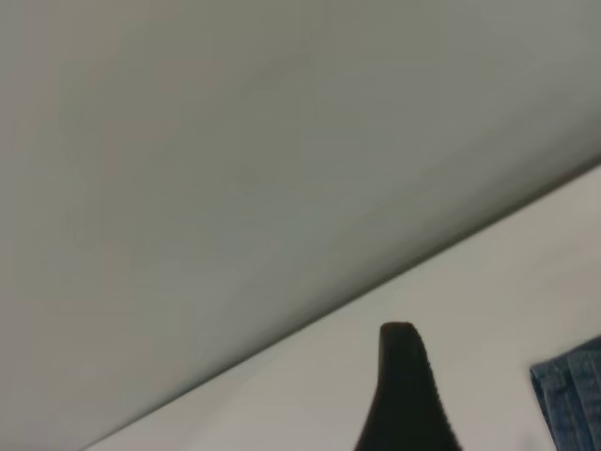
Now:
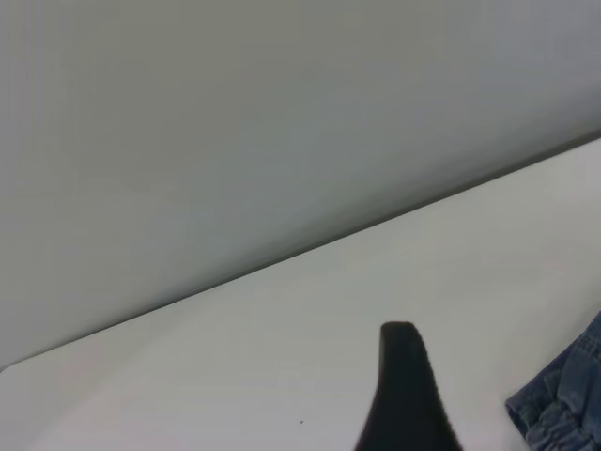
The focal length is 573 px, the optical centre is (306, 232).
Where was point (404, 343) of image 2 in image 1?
on the gripper
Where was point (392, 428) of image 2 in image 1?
on the gripper
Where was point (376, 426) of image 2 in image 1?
on the gripper
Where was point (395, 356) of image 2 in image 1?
on the gripper
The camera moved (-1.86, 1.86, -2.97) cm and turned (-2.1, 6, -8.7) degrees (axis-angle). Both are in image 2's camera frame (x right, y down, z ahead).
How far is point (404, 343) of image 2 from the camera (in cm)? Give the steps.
Match in image 1: it moves with the camera, so can't triangulate
Depth by eye: about 11.3 cm
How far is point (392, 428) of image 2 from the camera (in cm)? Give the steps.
Match in image 1: it moves with the camera, so can't triangulate
Depth by eye: about 8.6 cm
